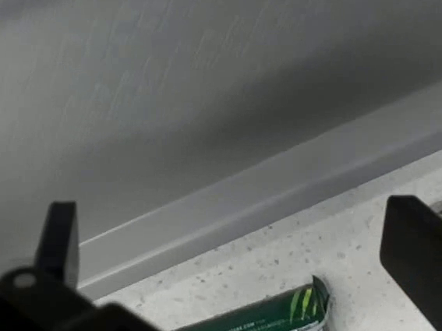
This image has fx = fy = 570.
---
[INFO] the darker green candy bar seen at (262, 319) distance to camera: 28.1 cm
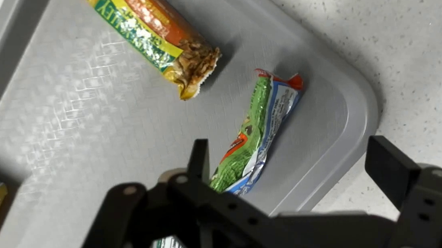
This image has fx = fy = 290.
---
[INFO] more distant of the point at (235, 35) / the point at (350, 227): the point at (235, 35)
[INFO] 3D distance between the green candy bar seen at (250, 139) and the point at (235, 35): 8.7 cm
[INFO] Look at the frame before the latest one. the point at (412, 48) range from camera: 23.8 cm
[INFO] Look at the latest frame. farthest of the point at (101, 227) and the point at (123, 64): the point at (123, 64)
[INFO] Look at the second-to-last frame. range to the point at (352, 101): 24.4 cm
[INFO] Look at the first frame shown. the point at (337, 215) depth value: 27.5 cm
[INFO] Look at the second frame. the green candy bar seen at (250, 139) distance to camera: 24.1 cm
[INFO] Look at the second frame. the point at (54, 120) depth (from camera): 26.7 cm
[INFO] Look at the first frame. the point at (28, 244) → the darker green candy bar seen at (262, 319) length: 11.7 cm
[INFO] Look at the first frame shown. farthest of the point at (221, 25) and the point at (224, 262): the point at (224, 262)
